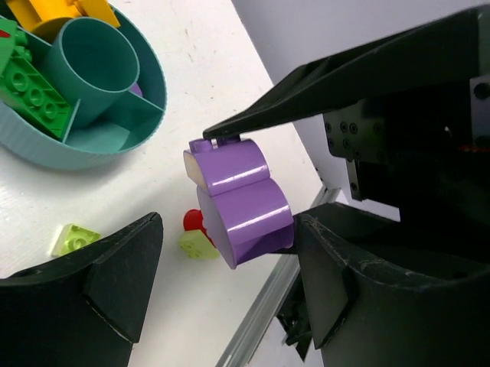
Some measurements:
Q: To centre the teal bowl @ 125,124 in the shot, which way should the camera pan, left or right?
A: left
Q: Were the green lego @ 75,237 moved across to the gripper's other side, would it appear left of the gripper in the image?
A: no
